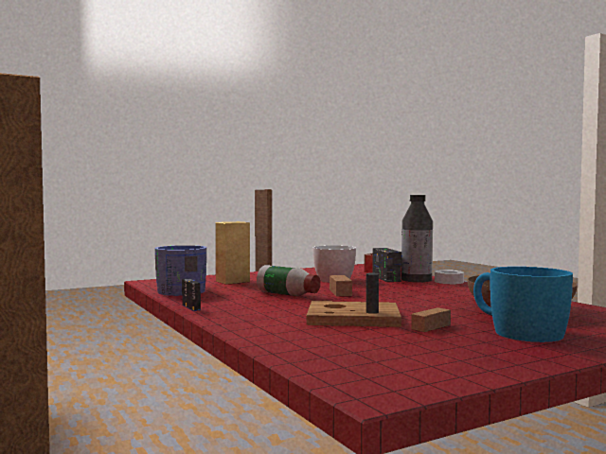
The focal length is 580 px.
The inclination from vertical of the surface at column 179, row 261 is 1°.
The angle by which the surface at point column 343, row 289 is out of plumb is 0°.
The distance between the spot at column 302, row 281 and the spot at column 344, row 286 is 71 mm.
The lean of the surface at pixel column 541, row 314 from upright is 6°.
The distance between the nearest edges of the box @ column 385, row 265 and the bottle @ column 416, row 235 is 8 mm.
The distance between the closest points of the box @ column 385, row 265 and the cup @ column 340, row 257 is 50 mm.
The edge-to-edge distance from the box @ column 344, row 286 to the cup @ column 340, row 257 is 72 mm.
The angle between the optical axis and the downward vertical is 87°.
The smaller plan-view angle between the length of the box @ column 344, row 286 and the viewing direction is 7°.
